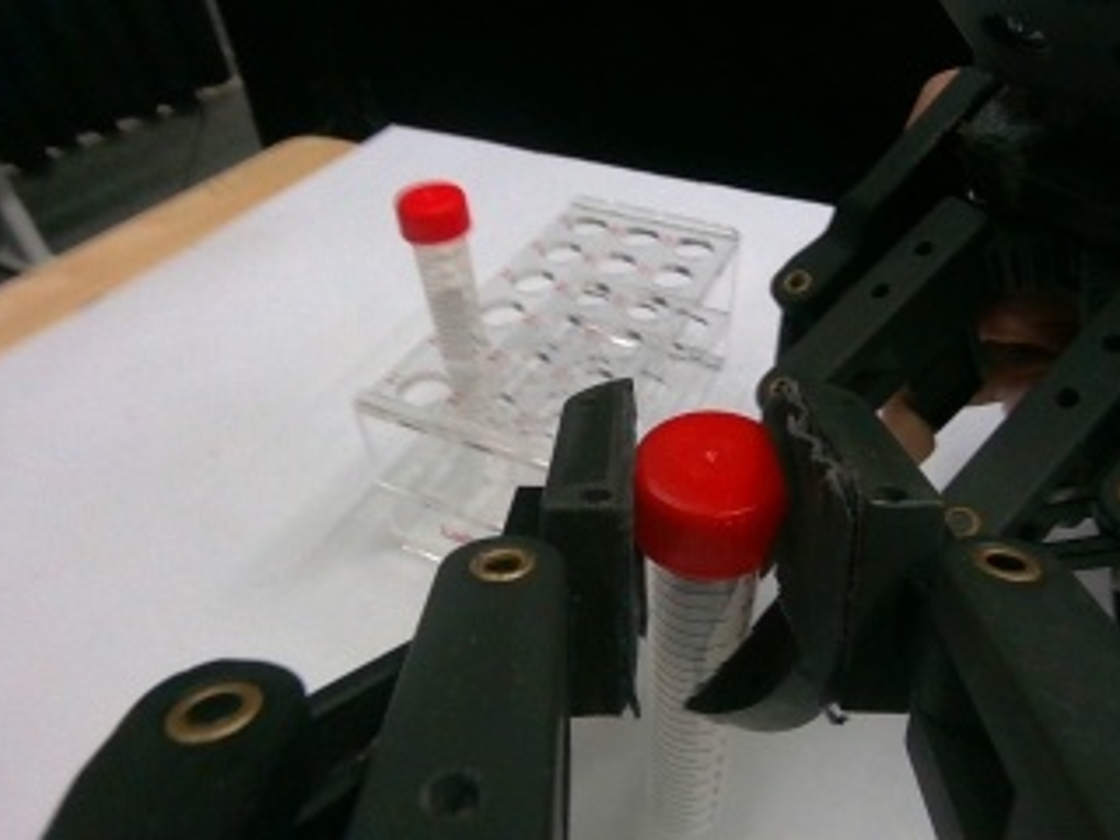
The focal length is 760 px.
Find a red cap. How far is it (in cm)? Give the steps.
Position in the image: (712, 488)
Edges: (708, 414), (708, 579)
Size in the image = 579 - 414 = 165 px
Actual size ≈ 2.0 cm
Distance = focal length × actual size / size in the image = 760 × 2.0 / 165 = 9.2 cm
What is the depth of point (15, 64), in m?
1.790
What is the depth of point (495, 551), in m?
0.072
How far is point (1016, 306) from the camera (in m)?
0.148
